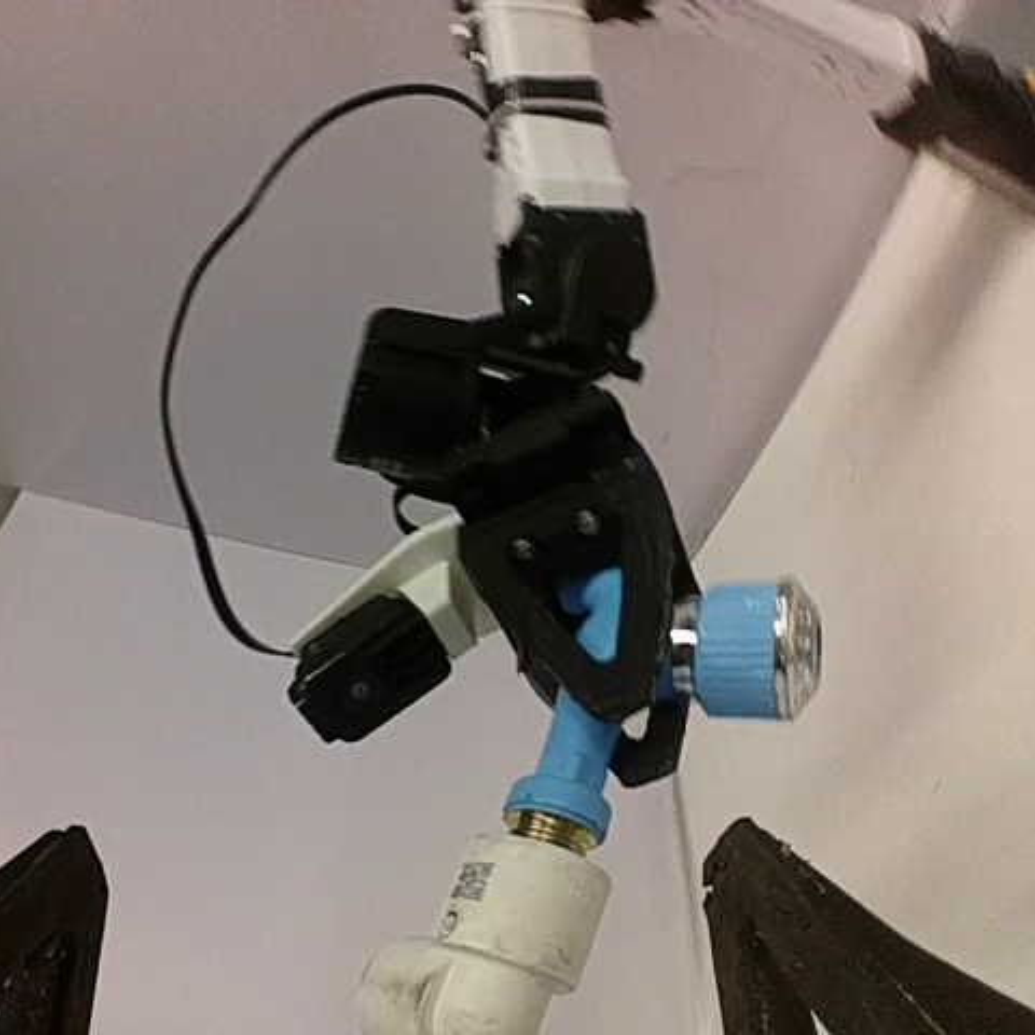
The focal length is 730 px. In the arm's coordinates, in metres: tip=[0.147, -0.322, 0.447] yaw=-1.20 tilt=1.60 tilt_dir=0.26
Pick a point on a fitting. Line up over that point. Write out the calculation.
Fitting: pixel (505, 934)
Going straight down, the gripper lands: right of the image
Offset right in the image ≈ -0.040 m
Offset up in the image ≈ 0.024 m
Image right, in the arm's axes = (cos(yaw), sin(yaw)) = (cos(-1.20), sin(-1.20)) = (0.362, -0.932)
Image up, in the arm's axes = (-sin(yaw), cos(yaw)) = (0.932, 0.362)
Move = offset right × image right + offset up × image up = -0.040 × (0.362, -0.932) + 0.024 × (0.932, 0.362) = (0.008, 0.046) m
New position = tip + move = (0.147, -0.322) + (0.008, 0.046) = (0.155, -0.276) m
Distance to move = √(0.008² + 0.046²) = 0.047 m
Lined up to begin with (within 0.02 m)? 0.047 ≥ 0.02, so no
